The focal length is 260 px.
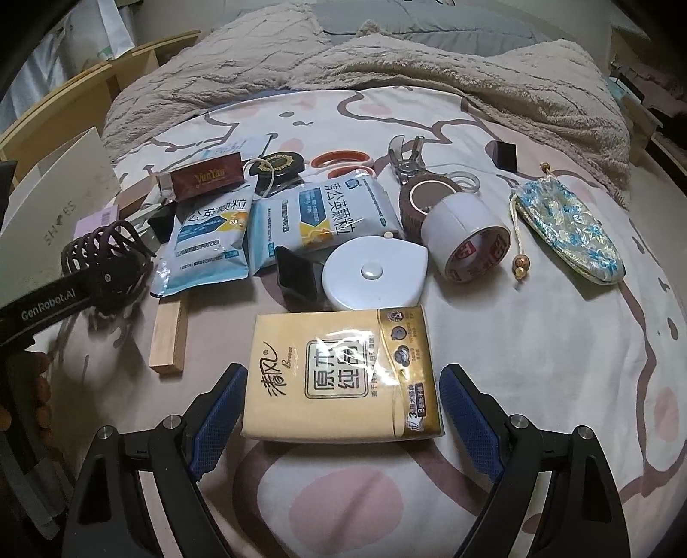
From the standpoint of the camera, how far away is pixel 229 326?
0.446 ft

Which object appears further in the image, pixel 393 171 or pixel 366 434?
pixel 393 171

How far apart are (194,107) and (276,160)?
453 millimetres

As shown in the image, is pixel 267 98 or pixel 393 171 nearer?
pixel 393 171

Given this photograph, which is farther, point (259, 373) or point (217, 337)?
point (217, 337)

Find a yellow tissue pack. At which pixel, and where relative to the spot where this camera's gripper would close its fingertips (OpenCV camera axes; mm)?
(344, 374), offset (-2, -9, -40)

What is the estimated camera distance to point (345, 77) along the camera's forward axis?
0.348 metres

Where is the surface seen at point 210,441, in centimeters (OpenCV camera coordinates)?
(-4.0, 4.3, 6.2)

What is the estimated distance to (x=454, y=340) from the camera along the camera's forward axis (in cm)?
12.0

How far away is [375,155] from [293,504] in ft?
0.866

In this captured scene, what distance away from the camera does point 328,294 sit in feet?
0.422

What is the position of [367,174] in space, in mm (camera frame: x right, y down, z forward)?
(16, -87, 176)

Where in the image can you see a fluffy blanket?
[344, 65]

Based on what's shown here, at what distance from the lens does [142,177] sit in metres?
0.281

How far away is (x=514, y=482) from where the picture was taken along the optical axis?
0.134 ft

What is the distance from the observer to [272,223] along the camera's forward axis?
158 mm

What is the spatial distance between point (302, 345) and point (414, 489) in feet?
0.249

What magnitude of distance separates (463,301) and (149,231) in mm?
235

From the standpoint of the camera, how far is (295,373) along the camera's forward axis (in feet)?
0.296
